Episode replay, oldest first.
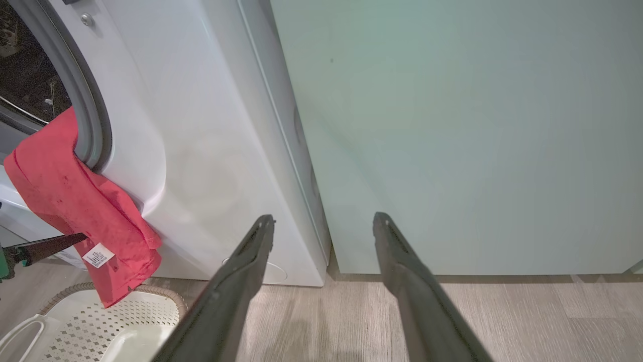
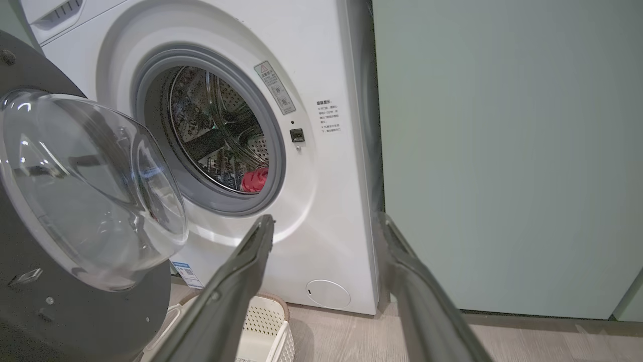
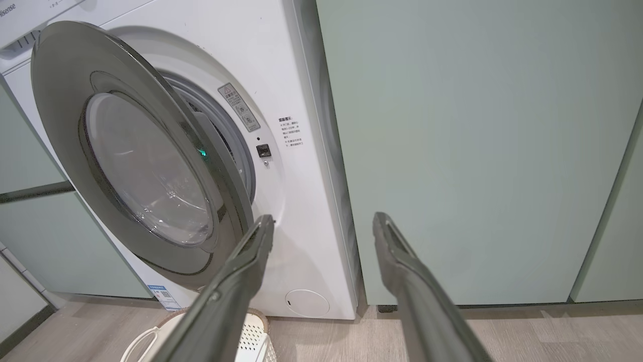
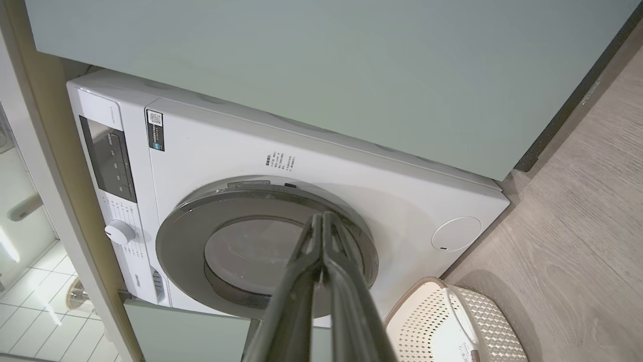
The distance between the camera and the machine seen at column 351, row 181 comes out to 18 inches.
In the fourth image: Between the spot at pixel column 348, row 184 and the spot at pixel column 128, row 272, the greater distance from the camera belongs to the spot at pixel column 128, row 272.
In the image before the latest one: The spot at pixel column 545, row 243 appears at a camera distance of 17 inches.
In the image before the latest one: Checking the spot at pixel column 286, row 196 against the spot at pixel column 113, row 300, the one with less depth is the spot at pixel column 286, row 196.
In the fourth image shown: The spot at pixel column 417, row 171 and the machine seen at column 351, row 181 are 5 inches apart.
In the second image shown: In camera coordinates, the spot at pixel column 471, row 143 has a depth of 13 inches.
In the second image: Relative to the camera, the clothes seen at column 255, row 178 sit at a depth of 25 inches.
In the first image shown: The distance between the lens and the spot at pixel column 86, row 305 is 16 inches.
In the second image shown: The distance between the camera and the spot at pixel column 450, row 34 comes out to 11 inches.
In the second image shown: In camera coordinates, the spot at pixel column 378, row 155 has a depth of 16 inches.
